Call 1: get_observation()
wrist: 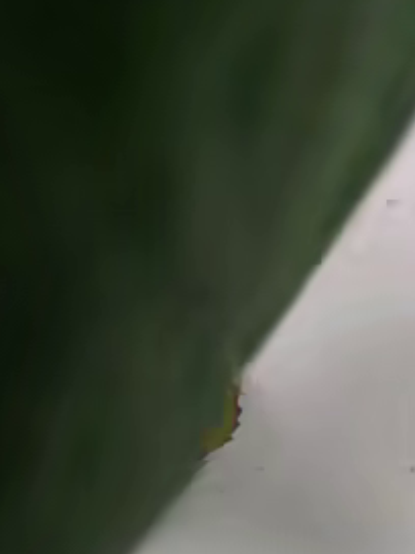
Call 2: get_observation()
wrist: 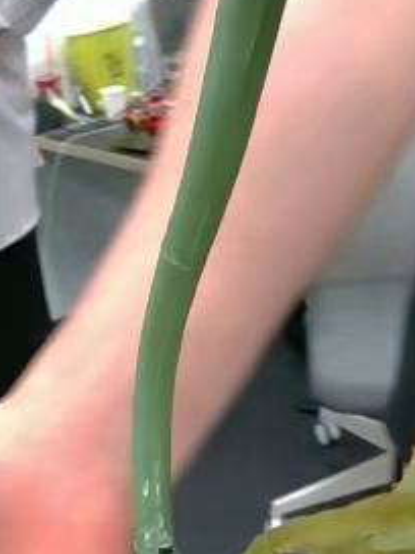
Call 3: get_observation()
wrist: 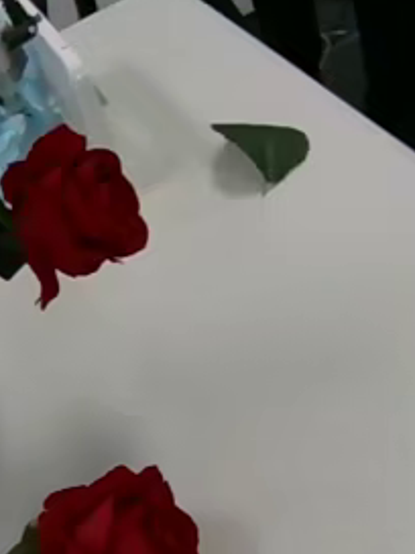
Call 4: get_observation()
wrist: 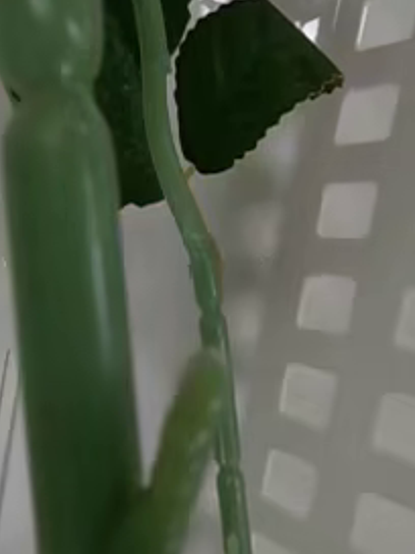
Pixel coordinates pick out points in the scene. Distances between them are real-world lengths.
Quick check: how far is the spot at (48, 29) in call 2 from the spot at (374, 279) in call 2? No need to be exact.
55 inches.

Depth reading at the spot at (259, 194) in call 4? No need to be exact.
9 inches.

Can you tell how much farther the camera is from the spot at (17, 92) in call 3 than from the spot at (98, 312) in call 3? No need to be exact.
7 inches.

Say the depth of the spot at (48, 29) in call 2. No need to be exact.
98 inches.

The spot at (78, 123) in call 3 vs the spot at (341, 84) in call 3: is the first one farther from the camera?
No.

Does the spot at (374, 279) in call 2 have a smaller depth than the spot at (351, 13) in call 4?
No.

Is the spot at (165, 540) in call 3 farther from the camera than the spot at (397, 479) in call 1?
Yes.

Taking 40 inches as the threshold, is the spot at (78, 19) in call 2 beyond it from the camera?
Yes.

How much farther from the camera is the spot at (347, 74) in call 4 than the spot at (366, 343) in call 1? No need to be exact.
5 inches.

